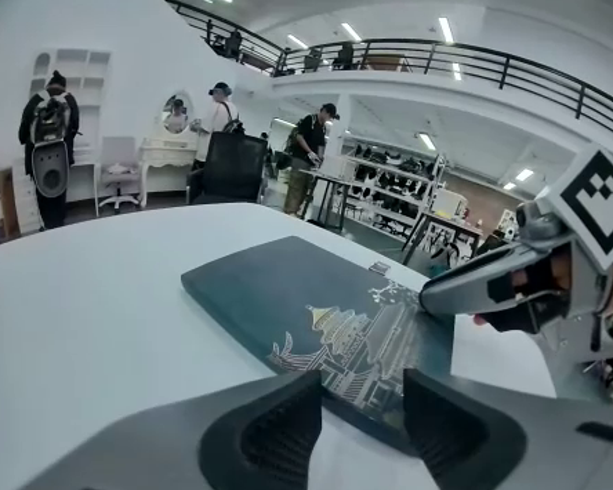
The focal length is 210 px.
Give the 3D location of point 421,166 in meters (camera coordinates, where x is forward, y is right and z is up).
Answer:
(3.121, 1.918, 1.426)

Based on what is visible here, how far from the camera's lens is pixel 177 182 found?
3.122 metres

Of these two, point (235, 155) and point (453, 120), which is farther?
point (453, 120)

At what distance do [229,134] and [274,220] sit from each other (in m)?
1.662

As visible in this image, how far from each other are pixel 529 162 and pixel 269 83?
6205mm

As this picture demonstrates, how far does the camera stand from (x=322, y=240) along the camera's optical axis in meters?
0.346

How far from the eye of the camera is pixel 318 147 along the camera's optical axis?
276.9cm

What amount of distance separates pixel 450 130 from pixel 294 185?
11.667ft

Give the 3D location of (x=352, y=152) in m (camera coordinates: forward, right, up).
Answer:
(4.127, 0.897, 1.962)

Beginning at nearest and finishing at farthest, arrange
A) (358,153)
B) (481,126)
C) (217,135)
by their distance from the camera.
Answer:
(217,135), (481,126), (358,153)

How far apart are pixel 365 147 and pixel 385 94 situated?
1.215 meters

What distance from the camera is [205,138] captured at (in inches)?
114.67

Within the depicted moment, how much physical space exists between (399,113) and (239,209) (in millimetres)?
4987

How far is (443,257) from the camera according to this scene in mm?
2222

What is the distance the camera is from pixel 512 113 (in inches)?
67.63

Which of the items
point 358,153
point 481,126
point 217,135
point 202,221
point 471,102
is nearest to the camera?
point 202,221

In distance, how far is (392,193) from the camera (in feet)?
11.265

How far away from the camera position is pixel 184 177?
316.8cm

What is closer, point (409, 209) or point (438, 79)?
point (438, 79)

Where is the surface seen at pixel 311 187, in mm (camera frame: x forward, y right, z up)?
(2972, 53, 831)

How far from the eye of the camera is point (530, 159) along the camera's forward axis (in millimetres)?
2486

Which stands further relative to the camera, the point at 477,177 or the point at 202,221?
the point at 477,177

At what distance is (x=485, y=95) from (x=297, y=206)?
124.08 inches
